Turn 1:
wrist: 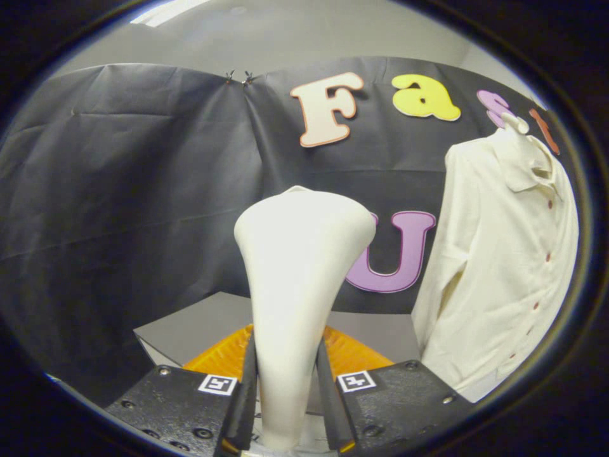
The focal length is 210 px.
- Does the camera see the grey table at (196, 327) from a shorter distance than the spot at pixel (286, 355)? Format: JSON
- {"estimate": false}
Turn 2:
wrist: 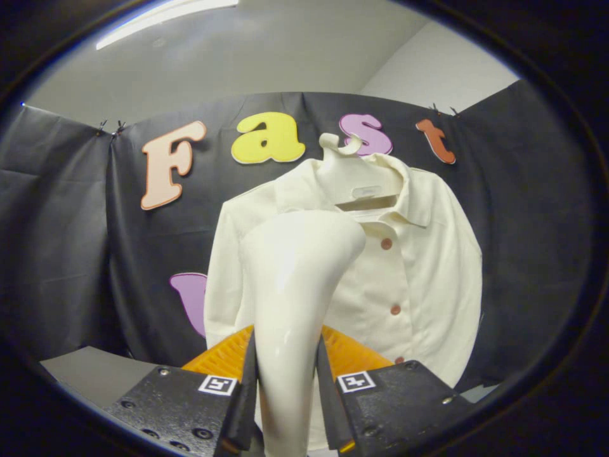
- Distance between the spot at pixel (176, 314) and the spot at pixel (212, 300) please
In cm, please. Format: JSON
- {"estimate_cm": 45.5}
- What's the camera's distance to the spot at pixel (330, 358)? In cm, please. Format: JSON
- {"estimate_cm": 8.6}
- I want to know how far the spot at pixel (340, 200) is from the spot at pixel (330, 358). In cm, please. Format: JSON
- {"estimate_cm": 21.5}
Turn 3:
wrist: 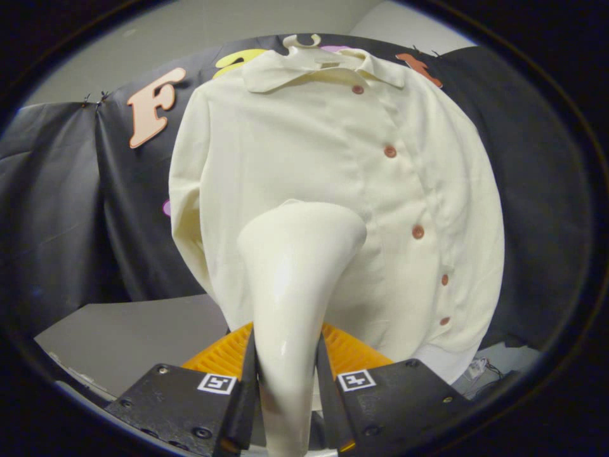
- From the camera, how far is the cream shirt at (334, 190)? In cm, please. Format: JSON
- {"estimate_cm": 20.0}
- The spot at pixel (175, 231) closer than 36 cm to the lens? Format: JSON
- {"estimate": true}
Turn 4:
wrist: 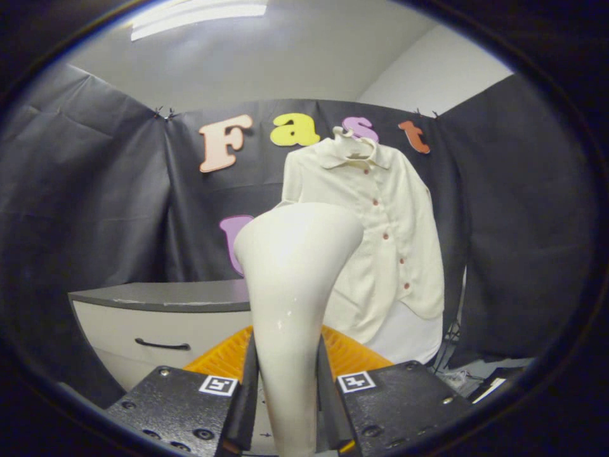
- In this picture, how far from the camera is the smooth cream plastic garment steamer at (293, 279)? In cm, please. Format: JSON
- {"estimate_cm": 11.1}
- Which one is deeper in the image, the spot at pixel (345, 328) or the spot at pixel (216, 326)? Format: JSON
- {"estimate": "spot at pixel (345, 328)"}
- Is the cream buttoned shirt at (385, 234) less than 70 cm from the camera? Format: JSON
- {"estimate": true}
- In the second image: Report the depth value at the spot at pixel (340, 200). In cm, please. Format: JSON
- {"estimate_cm": 26.3}
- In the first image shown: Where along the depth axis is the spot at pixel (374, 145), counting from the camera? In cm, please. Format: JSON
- {"estimate_cm": 55.3}
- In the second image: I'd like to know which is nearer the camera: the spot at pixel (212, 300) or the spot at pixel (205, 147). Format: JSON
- {"estimate": "spot at pixel (212, 300)"}
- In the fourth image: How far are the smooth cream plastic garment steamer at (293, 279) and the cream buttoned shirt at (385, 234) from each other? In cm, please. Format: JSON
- {"estimate_cm": 39.2}
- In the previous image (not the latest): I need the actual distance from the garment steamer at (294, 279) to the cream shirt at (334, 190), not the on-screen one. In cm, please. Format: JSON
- {"estimate_cm": 12.0}
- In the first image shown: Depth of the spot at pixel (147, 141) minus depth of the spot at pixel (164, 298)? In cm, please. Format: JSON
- {"estimate_cm": -7.3}
